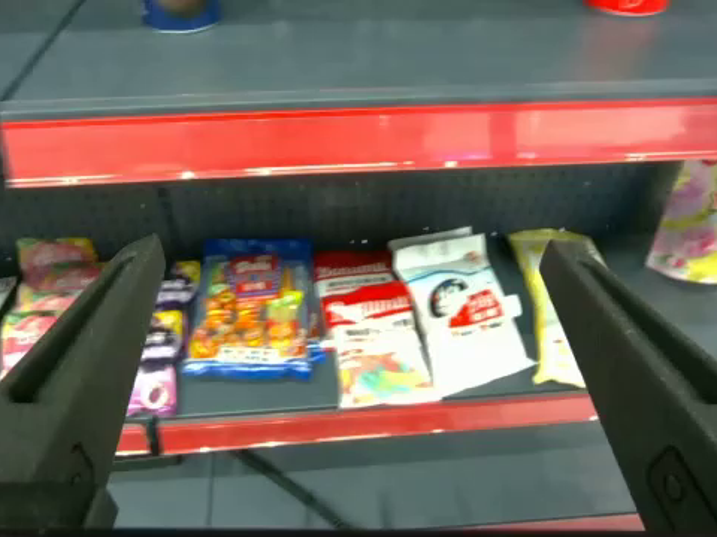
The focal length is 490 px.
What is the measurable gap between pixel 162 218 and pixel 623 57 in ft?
1.98

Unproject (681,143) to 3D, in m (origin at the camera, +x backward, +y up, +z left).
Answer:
(-0.347, 0.084, -0.216)

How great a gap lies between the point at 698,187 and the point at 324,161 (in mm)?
664

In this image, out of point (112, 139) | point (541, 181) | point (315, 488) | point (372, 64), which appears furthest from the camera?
point (315, 488)

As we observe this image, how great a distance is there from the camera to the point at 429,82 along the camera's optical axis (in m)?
0.33

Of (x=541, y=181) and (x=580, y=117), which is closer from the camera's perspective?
(x=580, y=117)

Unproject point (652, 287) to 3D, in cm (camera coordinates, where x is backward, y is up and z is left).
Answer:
(-79.1, -2.9, -45.1)

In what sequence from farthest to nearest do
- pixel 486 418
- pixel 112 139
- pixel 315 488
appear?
pixel 315 488 > pixel 486 418 > pixel 112 139

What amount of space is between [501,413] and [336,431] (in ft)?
0.70

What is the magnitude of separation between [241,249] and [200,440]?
0.29 meters

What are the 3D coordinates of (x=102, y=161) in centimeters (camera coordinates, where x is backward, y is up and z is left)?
(-29.8, 6.8, 16.2)

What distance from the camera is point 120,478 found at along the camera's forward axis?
88.9cm

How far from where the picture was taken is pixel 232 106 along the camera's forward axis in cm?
29.8

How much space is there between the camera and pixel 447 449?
0.98 meters

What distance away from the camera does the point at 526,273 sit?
2.547ft

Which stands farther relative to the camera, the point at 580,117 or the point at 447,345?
the point at 447,345

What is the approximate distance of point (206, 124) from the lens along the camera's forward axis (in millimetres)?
297

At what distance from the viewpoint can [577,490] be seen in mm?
965

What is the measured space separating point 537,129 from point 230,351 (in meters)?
0.45

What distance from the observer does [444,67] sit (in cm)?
34.7

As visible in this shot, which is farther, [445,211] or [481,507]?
[481,507]

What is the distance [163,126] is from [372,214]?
1.624 feet

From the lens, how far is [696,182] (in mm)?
740
